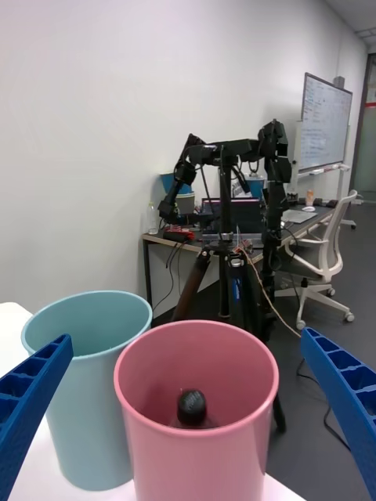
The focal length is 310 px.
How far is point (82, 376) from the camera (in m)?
0.337
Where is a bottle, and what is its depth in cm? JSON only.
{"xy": [152, 214], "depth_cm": 200.3}
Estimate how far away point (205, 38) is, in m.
2.167
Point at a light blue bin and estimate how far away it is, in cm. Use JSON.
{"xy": [85, 421], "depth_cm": 36.2}
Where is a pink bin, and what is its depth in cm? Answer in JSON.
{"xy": [239, 381], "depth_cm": 37.1}
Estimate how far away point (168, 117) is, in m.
2.014
